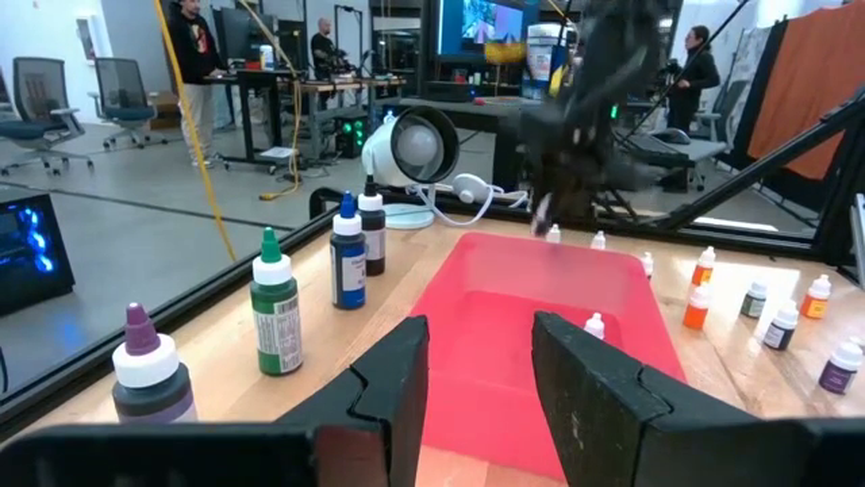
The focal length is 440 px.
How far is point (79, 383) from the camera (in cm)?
32.3
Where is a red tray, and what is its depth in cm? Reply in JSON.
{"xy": [506, 277], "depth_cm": 47.1}
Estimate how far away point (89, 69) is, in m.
3.94
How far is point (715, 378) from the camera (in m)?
0.37
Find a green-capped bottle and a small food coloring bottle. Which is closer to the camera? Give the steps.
Green-capped bottle: pixel (275, 284), depth ≈ 31.9 cm
Small food coloring bottle: pixel (818, 292), depth ≈ 46.5 cm
Comparison: 31.9 < 46.5
Answer: green-capped bottle
